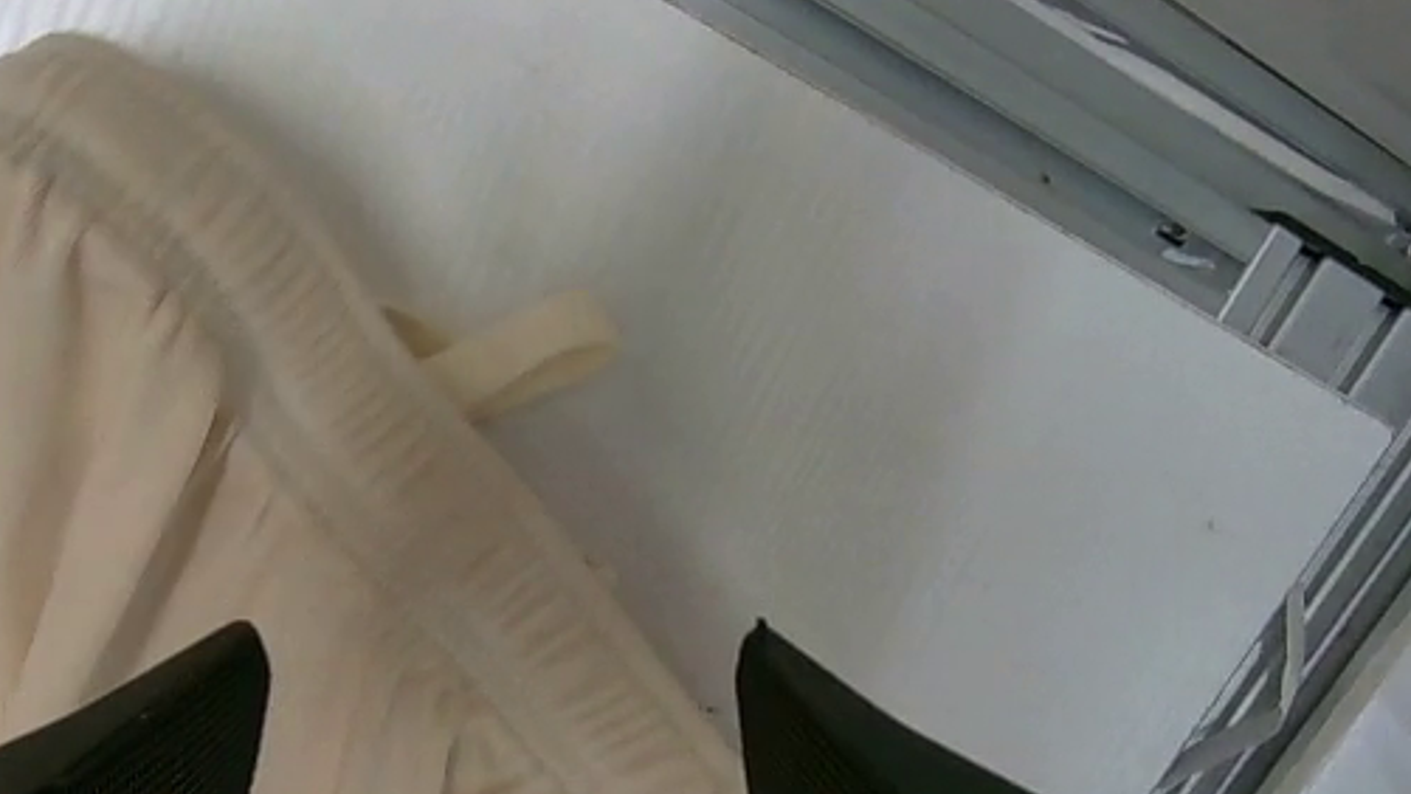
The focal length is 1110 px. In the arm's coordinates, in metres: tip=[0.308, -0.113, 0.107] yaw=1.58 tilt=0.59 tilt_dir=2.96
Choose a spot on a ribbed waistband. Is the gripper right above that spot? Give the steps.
Ribbed waistband: pixel (426, 508)
Where the gripper would land: (466, 504)
Gap right in the picture ≈ -0.008 m
Gap up in the picture ≈ -0.001 m
Picture right, in the arm's axes = (cos(yaw), sin(yaw)) = (cos(1.58), sin(1.58)) = (-0.009, 1.000)
Picture up, in the arm's axes = (-sin(yaw), cos(yaw)) = (-1.000, -0.009)
Move = gap right * picture right + gap up * picture up = -0.008 * (-0.009, 1.000) + (-0.001) * (-1.000, -0.009) = (0.001, -0.008) m
Target = tip + move = (0.308, -0.113) + (0.001, -0.008) = (0.309, -0.121) m
Distance to move = sqrt(0.001^2 + (-0.008)^2) = 0.008 m
Lined up (within 0.02 m)? 0.008 < 0.02, so yes
